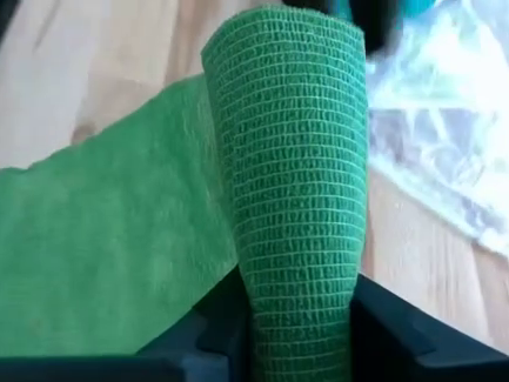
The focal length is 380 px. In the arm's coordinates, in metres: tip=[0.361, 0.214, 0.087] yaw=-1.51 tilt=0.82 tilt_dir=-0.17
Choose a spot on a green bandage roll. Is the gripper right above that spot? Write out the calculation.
Green bandage roll: pixel (290, 175)
Where the gripper would land: (296, 276)
Error right in the picture ~ -0.013 m
Error up in the picture ~ 0.011 m
Picture right, in the arm's axes = (cos(yaw), sin(yaw)) = (cos(-1.51), sin(-1.51)) = (0.061, -0.998)
Picture up, in the arm's axes = (-sin(yaw), cos(yaw)) = (0.998, 0.061)
Move = error right * picture right + error up * picture up = -0.013 * (0.061, -0.998) + 0.011 * (0.998, 0.061) = (0.010, 0.014) m
Target = tip + move = (0.361, 0.214) + (0.010, 0.014) = (0.371, 0.228) m
Length of the move = sqrt(0.010**2 + 0.014**2) = 0.017 m
Lined up (within 0.02 m)? 0.017 < 0.02, so yes
